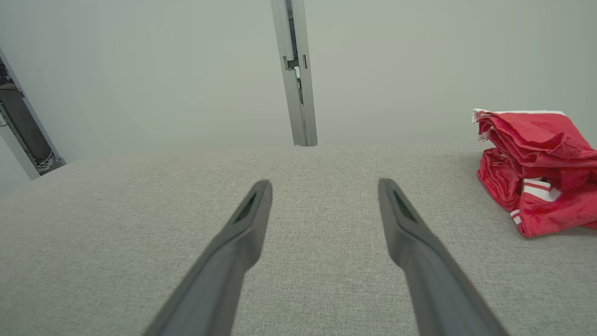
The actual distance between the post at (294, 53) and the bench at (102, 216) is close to 576mm.
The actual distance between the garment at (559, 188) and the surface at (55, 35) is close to 1265mm.
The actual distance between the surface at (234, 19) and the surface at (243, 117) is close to 274mm.
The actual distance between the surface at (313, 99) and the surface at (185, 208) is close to 513mm.
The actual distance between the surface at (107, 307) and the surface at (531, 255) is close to 402mm.
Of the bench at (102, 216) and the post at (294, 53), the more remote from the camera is the post.
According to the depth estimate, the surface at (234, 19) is 710mm from the camera.
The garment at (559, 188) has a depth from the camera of 252mm.
